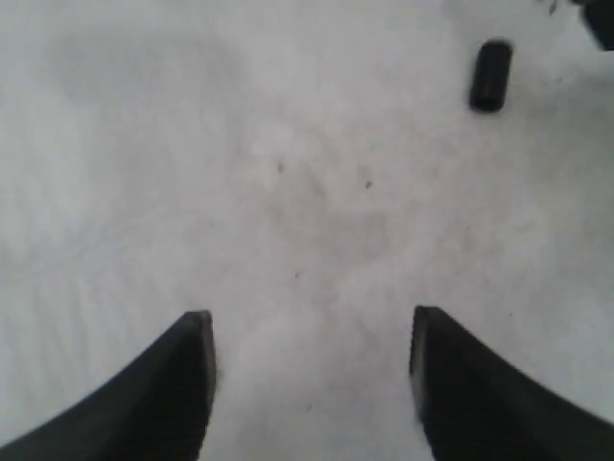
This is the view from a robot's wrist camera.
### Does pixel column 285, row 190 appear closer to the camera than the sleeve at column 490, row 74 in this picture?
Yes

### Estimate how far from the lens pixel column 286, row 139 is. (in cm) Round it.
Roughly 26 cm from the viewpoint.

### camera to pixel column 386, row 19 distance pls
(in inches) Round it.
Looks like 12 in.

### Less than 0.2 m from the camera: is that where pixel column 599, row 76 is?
No

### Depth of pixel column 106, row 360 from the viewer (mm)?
206 mm, roughly.

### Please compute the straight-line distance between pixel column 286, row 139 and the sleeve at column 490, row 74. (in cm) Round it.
About 13 cm.

